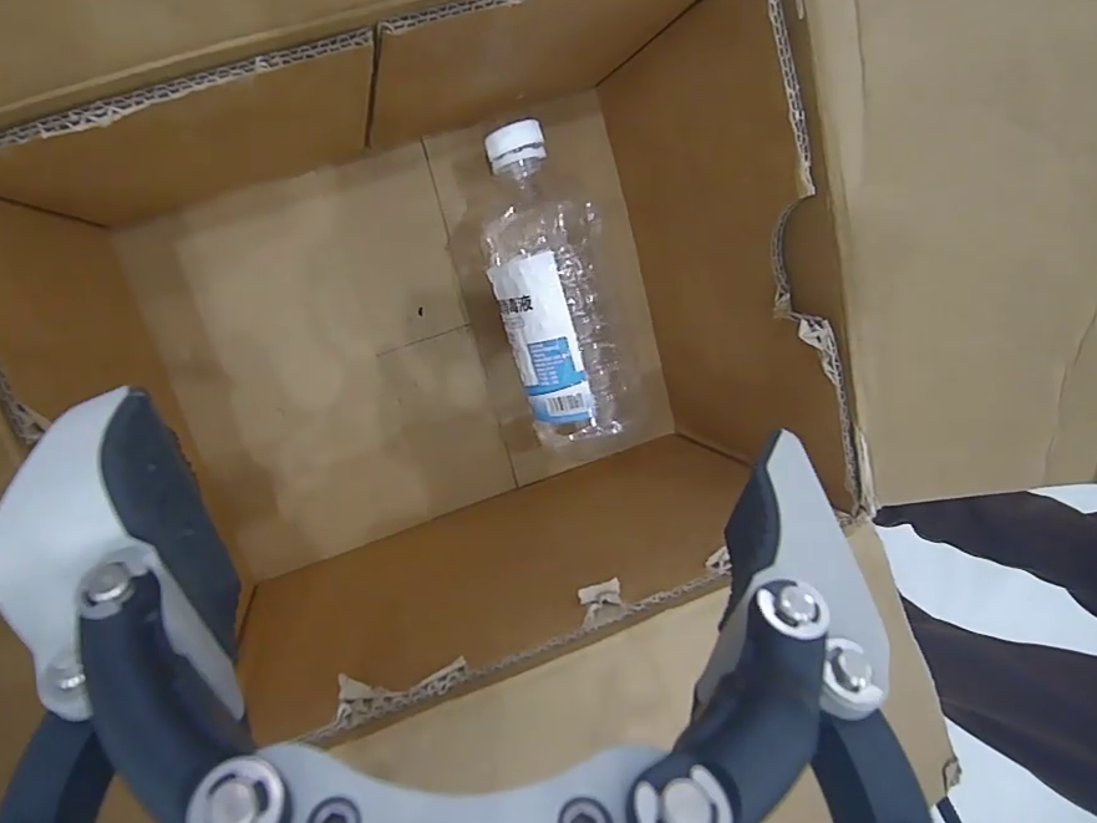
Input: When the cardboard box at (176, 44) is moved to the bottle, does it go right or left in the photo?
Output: Right.
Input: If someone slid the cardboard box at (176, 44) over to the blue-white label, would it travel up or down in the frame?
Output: Down.
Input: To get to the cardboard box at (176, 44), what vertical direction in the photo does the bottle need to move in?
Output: Up.
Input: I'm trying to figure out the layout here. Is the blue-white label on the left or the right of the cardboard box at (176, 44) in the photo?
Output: Right.
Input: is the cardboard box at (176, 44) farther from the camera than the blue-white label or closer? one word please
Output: Closer.
